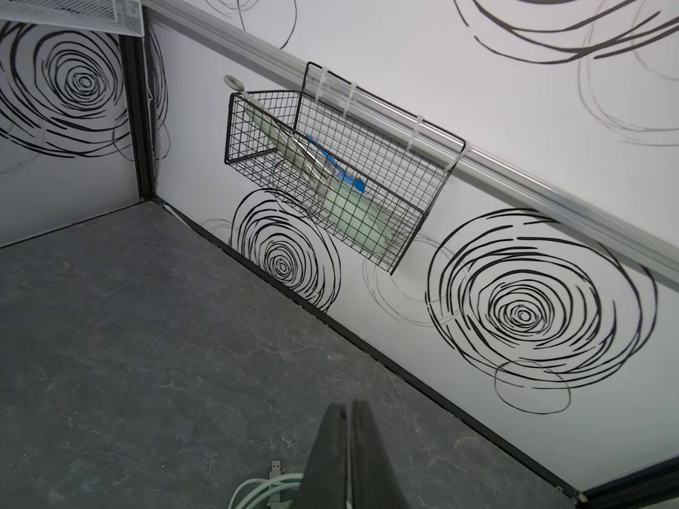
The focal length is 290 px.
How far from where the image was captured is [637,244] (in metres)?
0.337

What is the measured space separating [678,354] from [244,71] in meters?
0.811

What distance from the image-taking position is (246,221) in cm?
70.1

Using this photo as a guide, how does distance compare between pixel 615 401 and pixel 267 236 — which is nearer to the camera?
pixel 615 401

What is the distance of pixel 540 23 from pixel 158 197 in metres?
0.892

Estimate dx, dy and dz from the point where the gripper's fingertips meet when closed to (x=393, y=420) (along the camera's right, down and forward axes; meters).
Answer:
(0.098, 0.235, 0.428)

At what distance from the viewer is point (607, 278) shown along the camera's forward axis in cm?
39.2

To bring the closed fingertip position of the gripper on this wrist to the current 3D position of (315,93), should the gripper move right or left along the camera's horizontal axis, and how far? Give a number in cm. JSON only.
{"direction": "left", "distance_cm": 3.9}

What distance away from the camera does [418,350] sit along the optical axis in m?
0.603

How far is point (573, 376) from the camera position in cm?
47.0

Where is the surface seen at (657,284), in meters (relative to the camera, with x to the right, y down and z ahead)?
(0.424, 0.038, 0.369)

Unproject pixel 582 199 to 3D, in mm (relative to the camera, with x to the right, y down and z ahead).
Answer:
(319, -68, 365)

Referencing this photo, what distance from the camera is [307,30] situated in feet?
1.477

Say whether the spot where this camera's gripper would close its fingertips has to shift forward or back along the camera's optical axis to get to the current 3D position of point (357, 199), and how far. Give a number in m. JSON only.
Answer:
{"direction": "forward", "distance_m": 0.251}

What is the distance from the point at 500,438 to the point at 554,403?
0.134 metres

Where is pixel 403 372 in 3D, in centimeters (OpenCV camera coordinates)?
(14.1, 24.0, 61.8)

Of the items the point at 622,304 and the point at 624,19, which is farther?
the point at 622,304

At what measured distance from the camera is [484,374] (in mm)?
550

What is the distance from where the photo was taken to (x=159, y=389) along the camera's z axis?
448mm

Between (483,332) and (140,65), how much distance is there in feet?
2.861

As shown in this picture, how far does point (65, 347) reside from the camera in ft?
1.485

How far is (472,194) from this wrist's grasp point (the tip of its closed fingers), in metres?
0.420

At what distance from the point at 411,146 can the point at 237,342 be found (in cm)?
44.3

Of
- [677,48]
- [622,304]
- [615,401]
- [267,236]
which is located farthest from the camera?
[267,236]

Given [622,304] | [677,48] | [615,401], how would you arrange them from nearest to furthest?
[677,48] → [622,304] → [615,401]

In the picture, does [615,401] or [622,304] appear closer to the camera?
[622,304]

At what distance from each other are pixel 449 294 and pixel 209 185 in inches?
23.81
